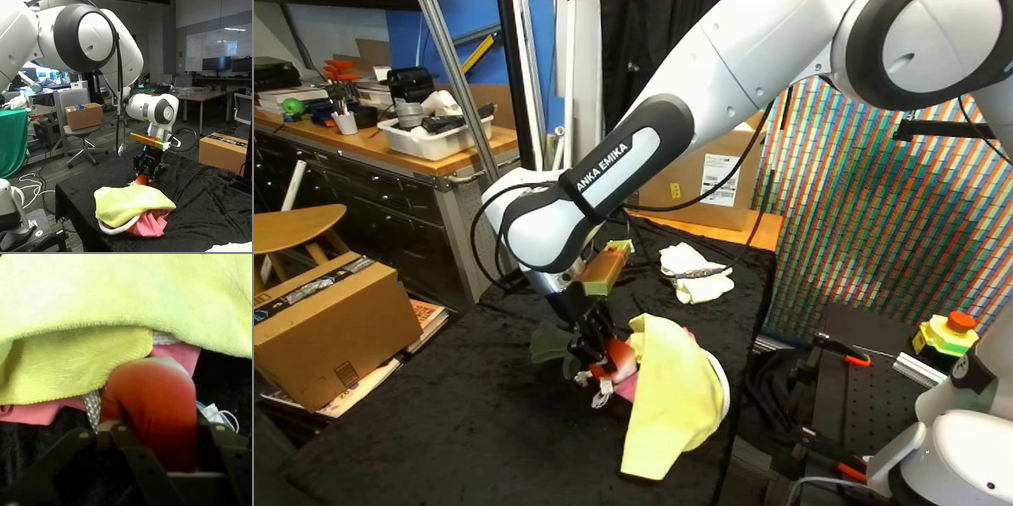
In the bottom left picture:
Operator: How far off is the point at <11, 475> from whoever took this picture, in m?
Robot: 0.090
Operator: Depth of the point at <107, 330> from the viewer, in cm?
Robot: 17.4
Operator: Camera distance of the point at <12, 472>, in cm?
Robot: 9.2
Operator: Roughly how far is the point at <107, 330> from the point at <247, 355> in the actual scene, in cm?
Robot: 11.6
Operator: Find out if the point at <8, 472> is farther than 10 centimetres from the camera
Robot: Yes.
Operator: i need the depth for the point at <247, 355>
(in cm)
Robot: 21.1
